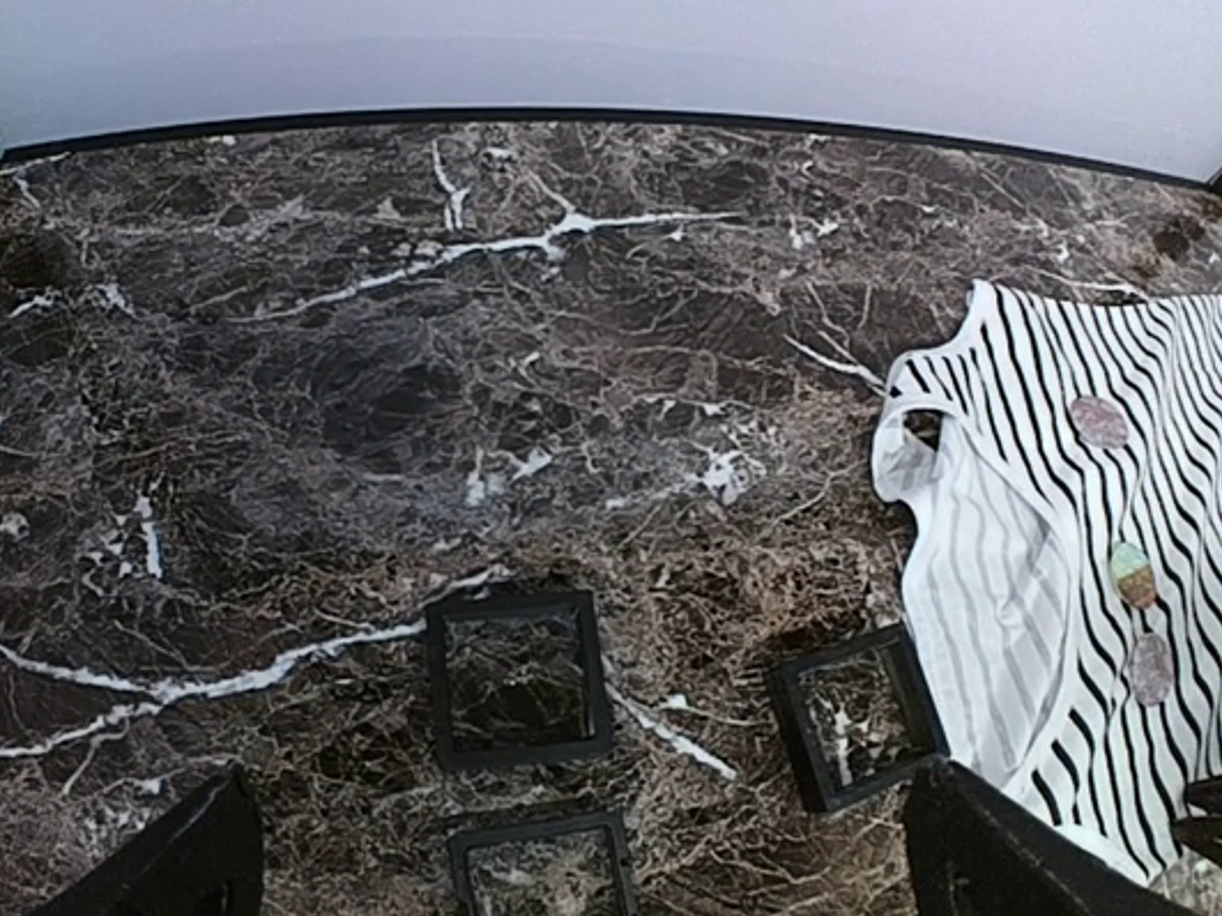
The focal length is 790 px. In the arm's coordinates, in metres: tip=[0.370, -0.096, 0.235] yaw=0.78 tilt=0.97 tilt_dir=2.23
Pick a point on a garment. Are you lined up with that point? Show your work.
Garment: pixel (1027, 631)
Going straight down, the gripper lands at: (471, 841)
Gap right in the picture ≈ 0.282 m
Gap up in the picture ≈ 0.082 m
Picture right, in the arm's axes = (cos(yaw), sin(yaw)) = (cos(0.78), sin(0.78)) = (0.711, 0.703)
Picture up, in the arm's axes = (-sin(yaw), cos(yaw)) = (-0.703, 0.711)
Move = gap right × picture right + gap up × picture up = 0.282 × (0.711, 0.703) + 0.082 × (-0.703, 0.711) = (0.143, 0.257) m
New position = tip + move = (0.370, -0.096) + (0.143, 0.257) = (0.513, 0.161) m
Distance to move = √(0.143² + 0.257²) = 0.294 m
Lined up (within 0.02 m)? 0.294 ≥ 0.02, so no
